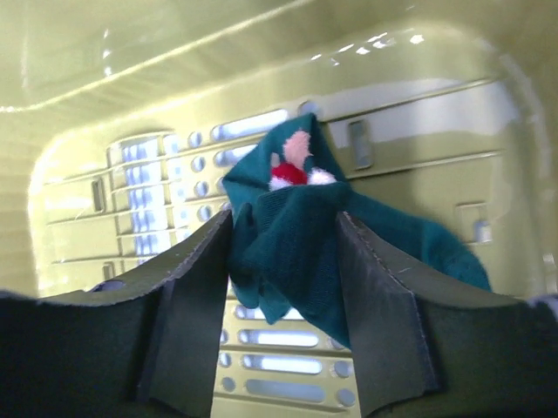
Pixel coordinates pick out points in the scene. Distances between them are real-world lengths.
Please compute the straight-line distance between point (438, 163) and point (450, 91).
3 cm
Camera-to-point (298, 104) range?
19 cm
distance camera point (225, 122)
21 cm
